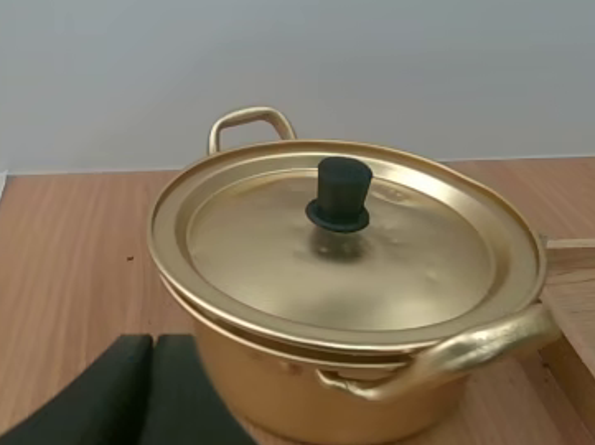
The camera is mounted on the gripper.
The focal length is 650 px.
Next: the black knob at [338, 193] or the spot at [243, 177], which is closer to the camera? the black knob at [338, 193]
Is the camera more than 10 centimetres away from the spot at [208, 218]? yes
